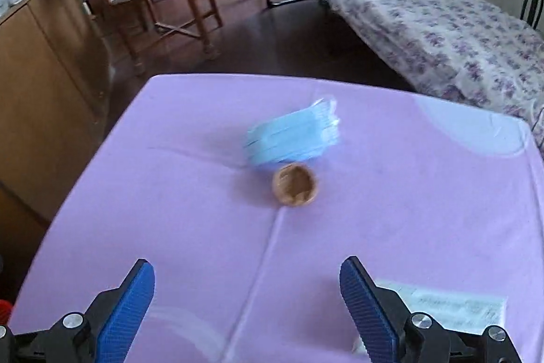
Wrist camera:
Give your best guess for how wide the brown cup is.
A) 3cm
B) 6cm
A) 3cm
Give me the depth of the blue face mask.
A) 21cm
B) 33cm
A) 21cm
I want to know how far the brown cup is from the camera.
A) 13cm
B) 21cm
B) 21cm
